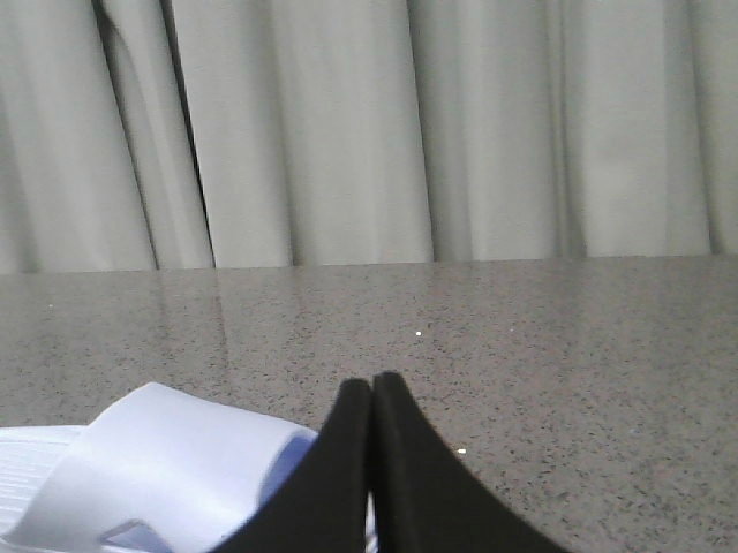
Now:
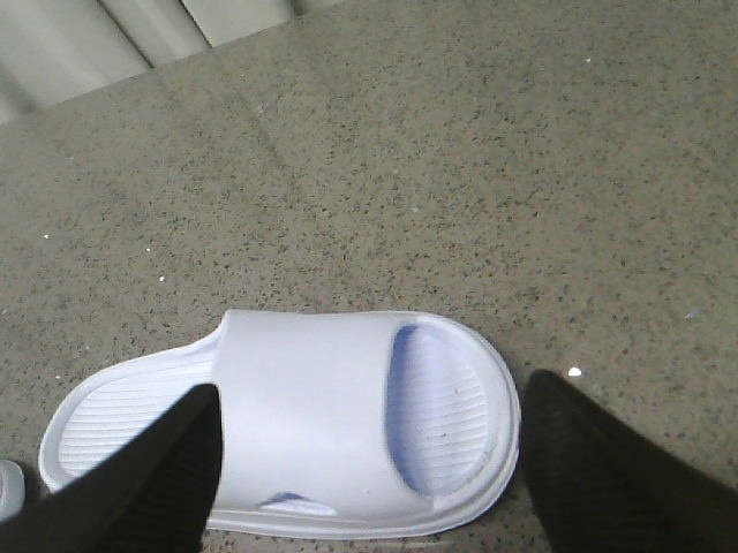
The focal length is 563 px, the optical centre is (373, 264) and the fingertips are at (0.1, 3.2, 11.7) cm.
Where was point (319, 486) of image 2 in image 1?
[174, 521]
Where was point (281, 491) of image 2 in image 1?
[133, 518]
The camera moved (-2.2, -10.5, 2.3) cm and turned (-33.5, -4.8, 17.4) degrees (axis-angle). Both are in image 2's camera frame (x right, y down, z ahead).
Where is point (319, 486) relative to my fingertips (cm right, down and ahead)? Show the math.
In image 1: (174, 521)
Lens distortion: small
Corrected for the turn = (174, 521) rotated by (33.5, 4.8, -17.4) degrees = (271, 213)
Disparity in y = 213 − 486 = -273 px
Pixels from centre = 213 − 264 = -51 px
Depth = (focal length × move down − pixels from centre × move ahead) ÷ disparity = (563 × (-10.5) − (-51) × 2.3) ÷ (-273) = (-5911.5 − (-117.3)) ÷ (-273) = -5794.2 ÷ (-273) = 21.2 cm
Right of the camera = (x − centre x) × depth ÷ focal length = (319 − 373) × 21.2 ÷ 563 = -2.0 cm
Down from the camera = (y − centre y) × depth ÷ focal length = (486 − 264) × 21.2 ÷ 563 = 8.4 cm
From the fingertips = (right, down, depth) − fingertips = (-2.0, 8.4, 21.2) − (0.1, 3.2, 11.7) = (-2.1, 5.2, 9.5) cm
Between the fingers? no
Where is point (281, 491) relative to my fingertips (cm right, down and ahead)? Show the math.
In image 1: (133, 518)
Lens distortion: small
Corrected for the turn = (133, 518) rotated by (33.5, 4.8, -17.4) degrees = (237, 221)
Disparity in y = 221 − 491 = -270 px
Pixels from centre = 221 − 264 = -43 px
Depth = (focal length × move down − pixels from centre × move ahead) ÷ disparity = (563 × (-10.5) − (-43) × 2.3) ÷ (-270) = (-5911.5 − (-98.9)) ÷ (-270) = -5812.6 ÷ (-270) = 21.5 cm
Right of the camera = (x − centre x) × depth ÷ focal length = (281 − 373) × 21.5 ÷ 563 = -3.5 cm
Down from the camera = (y − centre y) × depth ÷ focal length = (491 − 264) × 21.5 ÷ 563 = 8.7 cm
From the fingertips = (right, down, depth) − fingertips = (-3.5, 8.7, 21.5) − (0.1, 3.2, 11.7) = (-3.6, 5.5, 9.8) cm
Between the fingers? no
